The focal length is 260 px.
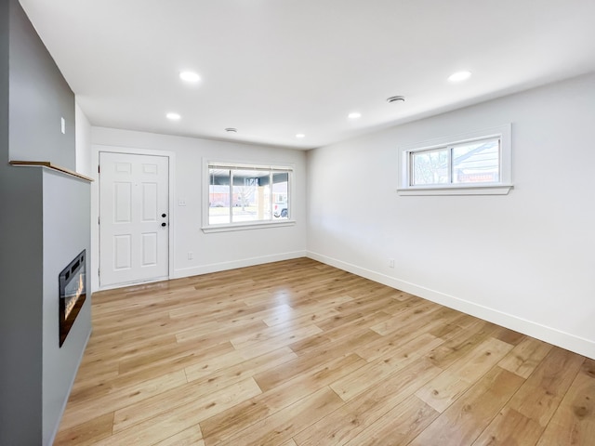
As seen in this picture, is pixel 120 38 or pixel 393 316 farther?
pixel 393 316

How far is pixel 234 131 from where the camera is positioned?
3.99 m

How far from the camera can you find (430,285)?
11.3 ft

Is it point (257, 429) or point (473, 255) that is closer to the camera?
point (257, 429)

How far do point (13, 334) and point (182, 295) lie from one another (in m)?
2.39

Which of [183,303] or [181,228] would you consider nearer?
[183,303]

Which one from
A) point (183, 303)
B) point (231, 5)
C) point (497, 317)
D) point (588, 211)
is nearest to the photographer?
point (231, 5)

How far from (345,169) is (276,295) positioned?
2.50 meters

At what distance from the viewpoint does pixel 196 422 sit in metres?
1.58

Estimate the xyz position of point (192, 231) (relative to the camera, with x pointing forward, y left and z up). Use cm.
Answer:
(446, 177, -15)

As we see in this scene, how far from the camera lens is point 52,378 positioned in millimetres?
1438

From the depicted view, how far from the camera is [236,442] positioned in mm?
1441

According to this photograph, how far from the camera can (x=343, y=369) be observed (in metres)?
2.07

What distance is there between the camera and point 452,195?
10.3 ft

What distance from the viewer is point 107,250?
12.4ft

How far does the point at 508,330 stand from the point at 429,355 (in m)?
1.09

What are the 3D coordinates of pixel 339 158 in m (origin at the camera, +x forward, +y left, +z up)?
(4.79, -0.77, 1.17)

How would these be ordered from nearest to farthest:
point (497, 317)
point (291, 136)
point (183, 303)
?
point (497, 317) → point (183, 303) → point (291, 136)

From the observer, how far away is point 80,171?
2.96 meters

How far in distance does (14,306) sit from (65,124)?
185 cm

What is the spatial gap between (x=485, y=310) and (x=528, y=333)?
1.26 ft

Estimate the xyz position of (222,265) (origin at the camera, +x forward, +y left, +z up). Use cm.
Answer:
(477, 135, -76)

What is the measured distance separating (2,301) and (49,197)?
1.74ft
